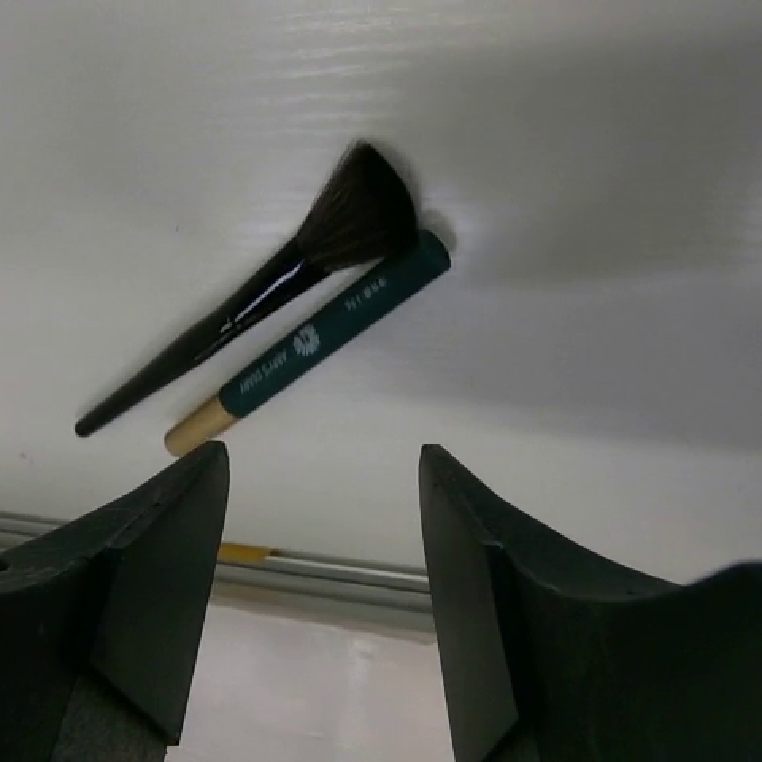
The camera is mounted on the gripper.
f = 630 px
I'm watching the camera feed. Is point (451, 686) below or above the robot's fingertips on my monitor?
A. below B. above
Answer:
A. below
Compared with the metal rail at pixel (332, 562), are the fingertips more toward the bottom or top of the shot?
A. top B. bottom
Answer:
A. top
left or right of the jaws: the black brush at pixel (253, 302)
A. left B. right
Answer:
A. left
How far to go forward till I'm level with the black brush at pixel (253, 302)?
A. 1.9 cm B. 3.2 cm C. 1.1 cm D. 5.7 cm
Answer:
D. 5.7 cm
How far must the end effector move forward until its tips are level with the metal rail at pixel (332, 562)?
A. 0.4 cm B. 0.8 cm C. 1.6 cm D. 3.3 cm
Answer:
D. 3.3 cm
